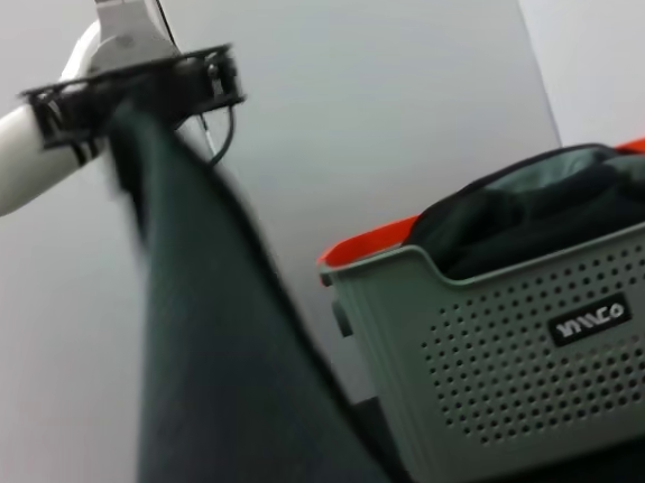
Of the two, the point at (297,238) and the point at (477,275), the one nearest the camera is the point at (477,275).
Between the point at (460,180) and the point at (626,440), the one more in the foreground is the point at (626,440).
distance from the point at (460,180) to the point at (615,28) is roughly 9.0 inches
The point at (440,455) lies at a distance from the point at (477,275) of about 5.5 inches.
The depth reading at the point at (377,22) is 31.3 inches.
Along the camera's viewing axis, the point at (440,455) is 20.0 inches out.
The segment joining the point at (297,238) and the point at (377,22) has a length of 10.6 inches.
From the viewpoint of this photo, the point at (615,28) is 27.8 inches away.
